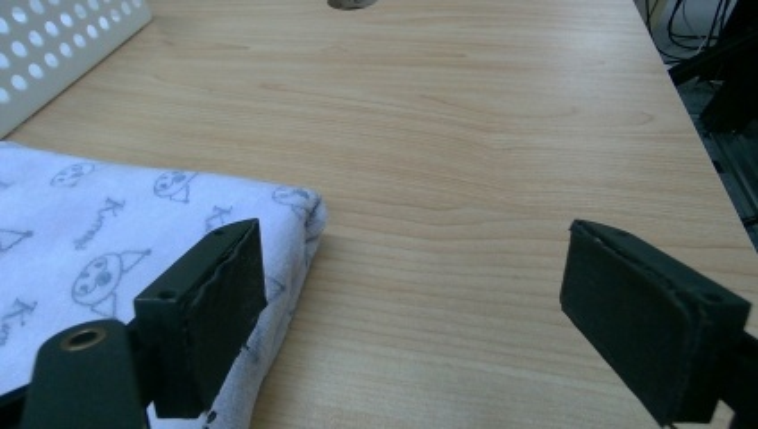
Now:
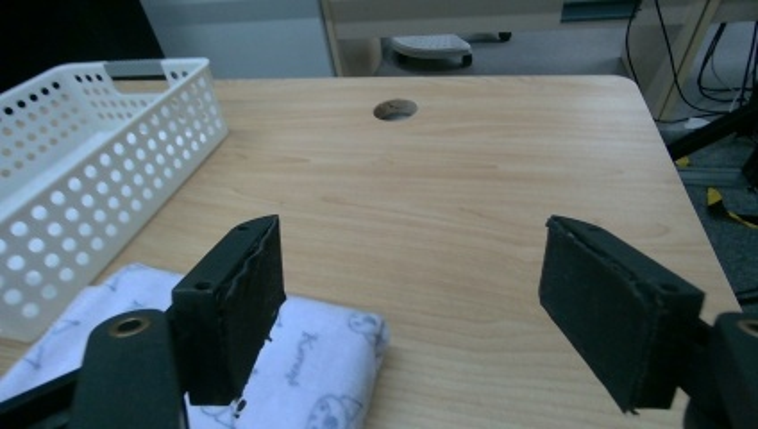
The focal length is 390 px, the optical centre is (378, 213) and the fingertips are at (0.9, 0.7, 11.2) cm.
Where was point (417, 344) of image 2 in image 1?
[362, 232]
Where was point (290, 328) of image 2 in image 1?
[199, 204]
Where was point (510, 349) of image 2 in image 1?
[472, 236]
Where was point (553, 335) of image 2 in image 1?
[523, 220]
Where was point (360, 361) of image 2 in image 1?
[283, 235]
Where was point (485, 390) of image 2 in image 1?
[440, 279]
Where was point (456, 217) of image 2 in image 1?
[416, 104]
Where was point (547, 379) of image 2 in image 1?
[514, 267]
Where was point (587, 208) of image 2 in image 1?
[564, 97]
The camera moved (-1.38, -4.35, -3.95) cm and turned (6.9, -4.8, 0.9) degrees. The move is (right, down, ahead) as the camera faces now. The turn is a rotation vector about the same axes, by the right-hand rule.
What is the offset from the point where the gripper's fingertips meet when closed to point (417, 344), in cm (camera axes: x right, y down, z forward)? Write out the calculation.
Match in image 1: (362, 232)
Lens distortion: small
With the camera's turn undone = (362, 232) rotated by (-6.9, 4.8, -0.9) degrees = (395, 280)
Disparity in y = 280 - 344 = -64 px
Pixels from centre = 280 - 213 = 67 px
Depth = (focal length * move down - pixels from centre * move ahead) / disparity = (390 * (-4.35) - 67 * (-3.95)) / (-64) = (-1696.5 - (-264.65)) / (-64) = -1431.85 / (-64) = 22.4 cm
Right of the camera = (x - centre x) * depth / focal length = (417 - 378) * 22.4 / 390 = 2.2 cm
Down from the camera = (y - centre y) * depth / focal length = (344 - 213) * 22.4 / 390 = 7.5 cm
From the fingertips = (right, down, depth) - fingertips = (2.2, 7.5, 22.4) - (0.9, 0.7, 11.2) = (1.3, 6.8, 11.2) cm
Would the fingertips close on that exact spot? no
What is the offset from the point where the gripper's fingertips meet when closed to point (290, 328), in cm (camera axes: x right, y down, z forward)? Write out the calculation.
Match in image 1: (199, 204)
Lens distortion: small
With the camera's turn undone = (199, 204) rotated by (-6.9, 4.8, -0.9) degrees = (237, 253)
Disparity in y = 253 - 328 = -75 px
Pixels from centre = 253 - 213 = 40 px
Depth = (focal length * move down - pixels from centre * move ahead) / disparity = (390 * (-4.35) - 40 * (-3.95)) / (-75) = (-1696.5 - (-158)) / (-75) = -1538.5 / (-75) = 20.5 cm
Right of the camera = (x - centre x) * depth / focal length = (290 - 378) * 20.5 / 390 = -4.6 cm
Down from the camera = (y - centre y) * depth / focal length = (328 - 213) * 20.5 / 390 = 6.0 cm
From the fingertips = (right, down, depth) - fingertips = (-4.6, 6.0, 20.5) - (0.9, 0.7, 11.2) = (-5.5, 5.3, 9.3) cm
Would the fingertips close on that exact spot? no
